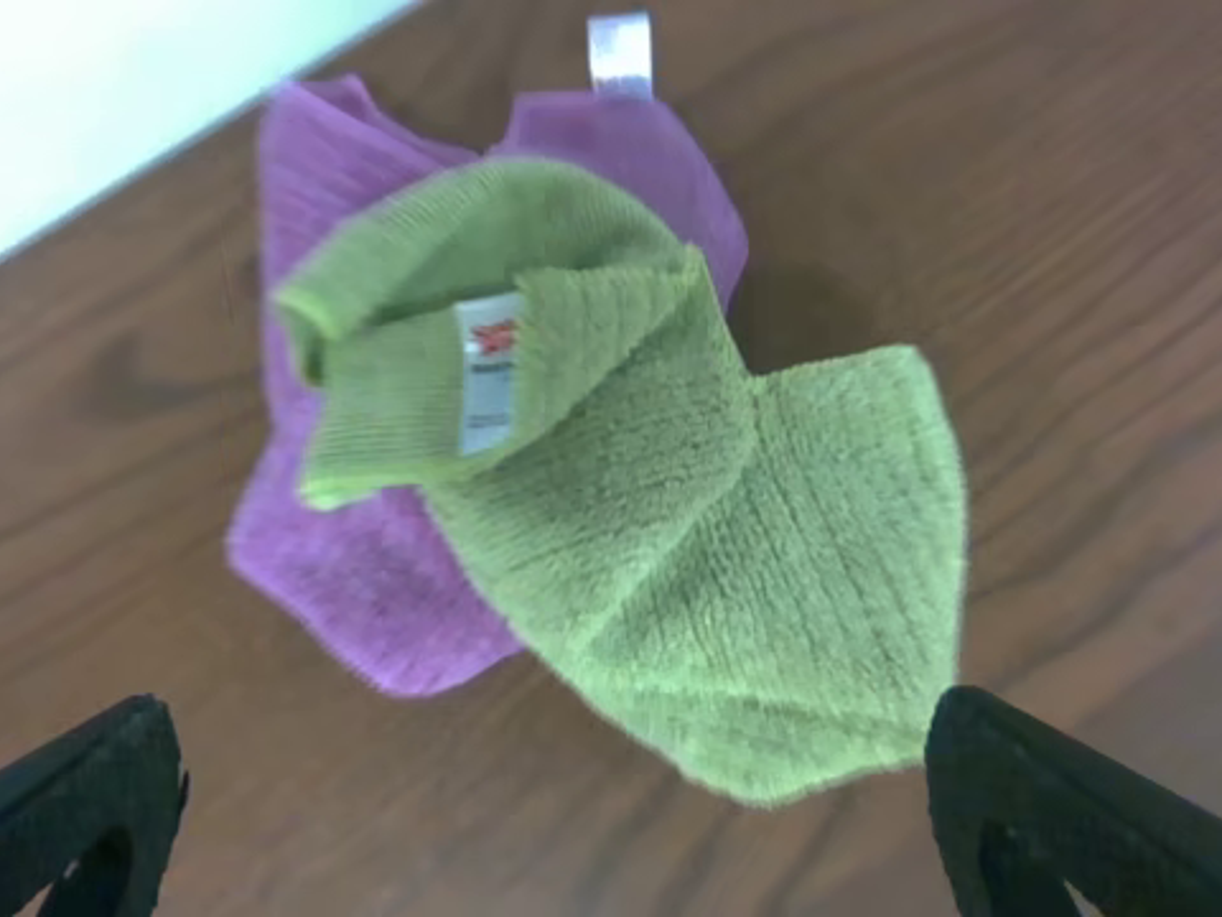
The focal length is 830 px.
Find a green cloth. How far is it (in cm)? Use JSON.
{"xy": [701, 526], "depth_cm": 20.1}
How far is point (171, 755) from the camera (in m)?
0.095
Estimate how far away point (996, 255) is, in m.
0.275
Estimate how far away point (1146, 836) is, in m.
0.062
